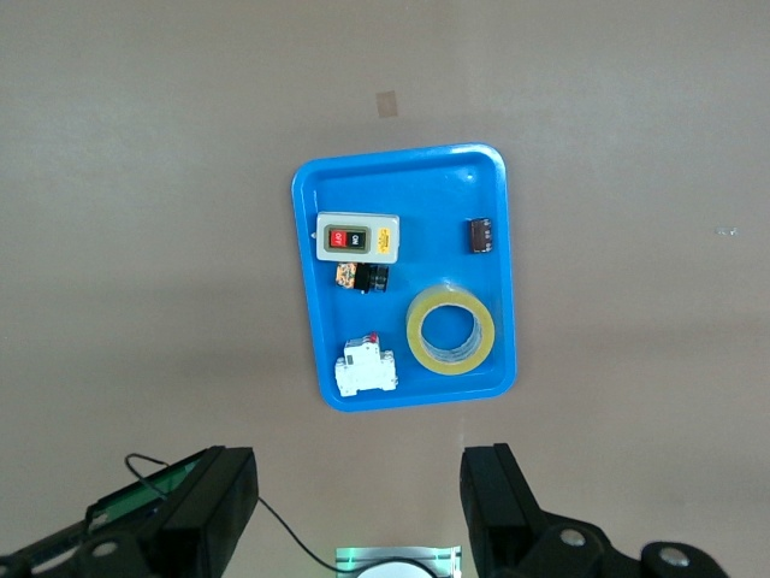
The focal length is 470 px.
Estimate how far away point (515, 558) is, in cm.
13.9
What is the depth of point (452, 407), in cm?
66.5
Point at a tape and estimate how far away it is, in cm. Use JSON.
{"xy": [461, 360], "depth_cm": 60.5}
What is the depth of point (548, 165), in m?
0.594
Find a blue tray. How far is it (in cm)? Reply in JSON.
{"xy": [437, 187], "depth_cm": 59.8}
